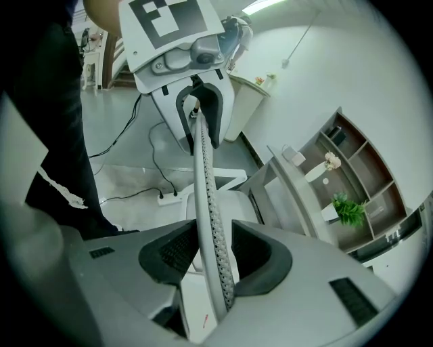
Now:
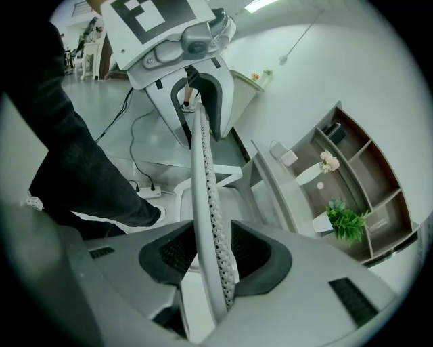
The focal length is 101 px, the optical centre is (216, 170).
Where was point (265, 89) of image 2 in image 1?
[270, 94]
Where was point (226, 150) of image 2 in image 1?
[237, 153]
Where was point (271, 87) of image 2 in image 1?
[275, 92]
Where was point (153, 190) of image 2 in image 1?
[175, 195]
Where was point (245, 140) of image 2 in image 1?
[253, 143]
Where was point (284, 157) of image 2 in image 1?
[294, 159]
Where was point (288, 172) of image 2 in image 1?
[298, 171]
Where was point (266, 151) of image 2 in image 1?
[279, 154]
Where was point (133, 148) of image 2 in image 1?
[156, 156]
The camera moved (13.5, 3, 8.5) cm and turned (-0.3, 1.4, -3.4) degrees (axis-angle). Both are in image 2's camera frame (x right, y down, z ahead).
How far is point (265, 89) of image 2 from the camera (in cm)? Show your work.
Match in image 1: (270, 94)
Lens distortion: too large to triangulate
Estimated depth ~ 104.9 cm
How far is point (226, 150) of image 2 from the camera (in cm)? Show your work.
Match in image 1: (237, 153)
Lens distortion: small
Without the rotation = (237, 153) rotated by (0.3, -1.4, 3.4) degrees = (235, 154)
Disparity in x = 235 - 226 = 9 px, too small to triangulate
Estimated depth ~ 124.5 cm
